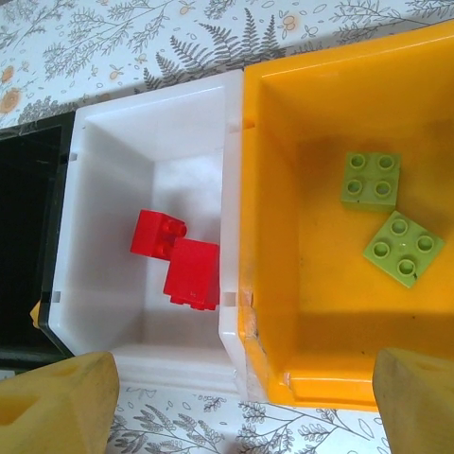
Operator: Would pulling the white bin @ [116, 161] to the left bring it closer to the centre of the photo?
Robot: No.
Operator: A crop window starts centred on the image; to bring it closer to the orange bin @ [314, 313], should it slide right or left?
Robot: Right.
